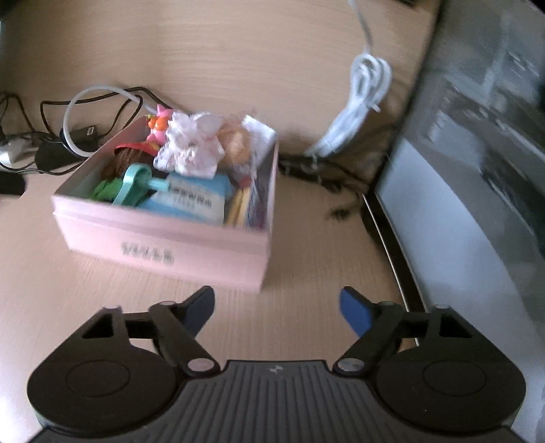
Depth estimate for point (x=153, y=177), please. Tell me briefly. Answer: The distance between the lens and point (x=153, y=177) is 9 in.
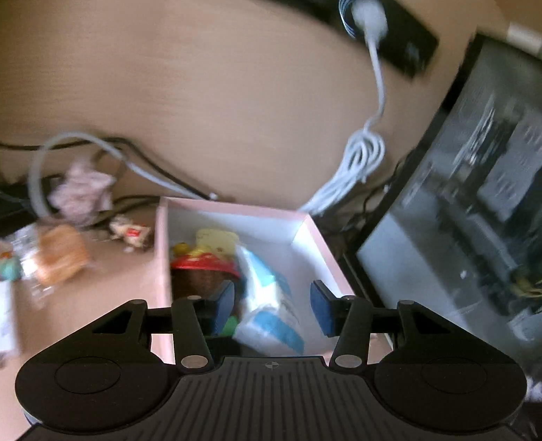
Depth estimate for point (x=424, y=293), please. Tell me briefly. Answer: The distance between the lens and point (x=424, y=293) is 11 in.
